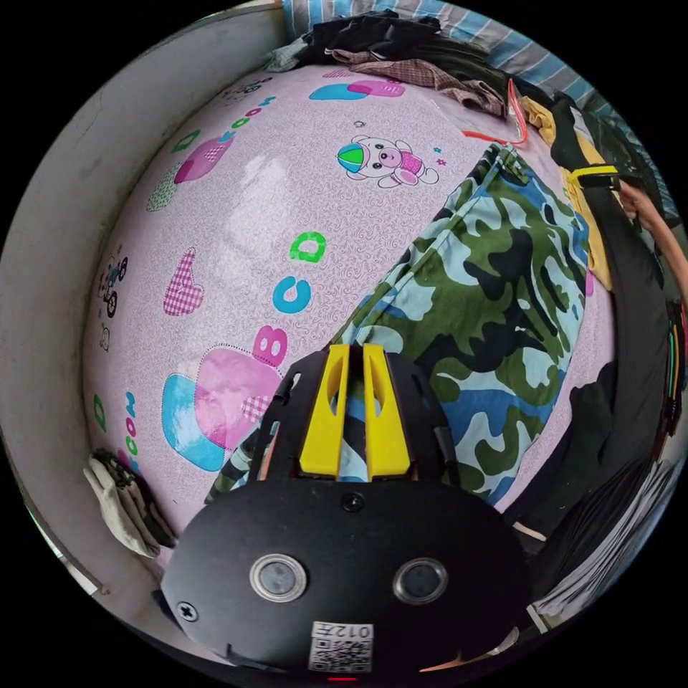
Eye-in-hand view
depth of pixel 405,514
Use centimetres. Leave out the unit.
=> 4.3
How far is pixel 237,274 from pixel 405,514 (centimetres)? Leave out the unit.
=> 29.0
How far does pixel 173,426 lie from the point of view of this shot (centimetres)? Leave out the unit.
=> 24.3
What's the range from the camera to pixel 237,274 (centimetres)? Leave out the unit.
=> 23.6
Does the gap between the lens and pixel 188,380 exceed 53 cm?
=> no
